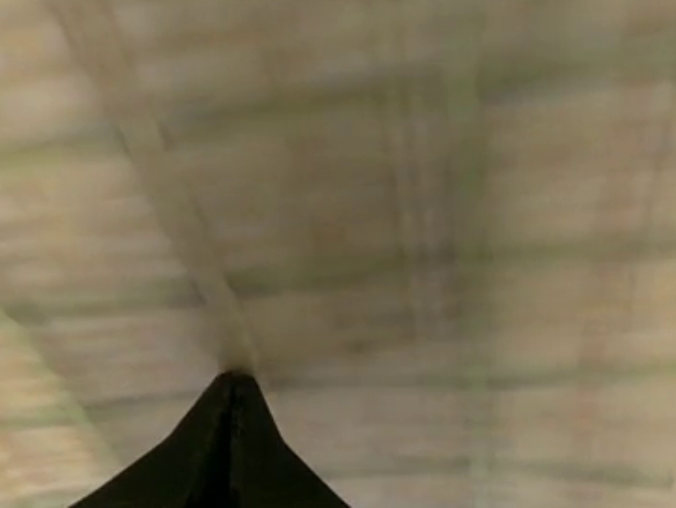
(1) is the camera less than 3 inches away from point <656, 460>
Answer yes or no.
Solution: no
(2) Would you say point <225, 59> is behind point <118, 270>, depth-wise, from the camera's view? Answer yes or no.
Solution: no
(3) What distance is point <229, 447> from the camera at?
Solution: 4.1 inches
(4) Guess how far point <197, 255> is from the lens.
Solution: 5.6 inches
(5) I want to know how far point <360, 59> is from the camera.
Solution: 4.7 inches
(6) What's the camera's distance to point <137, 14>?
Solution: 4.6 inches
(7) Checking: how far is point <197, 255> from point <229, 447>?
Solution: 1.9 inches
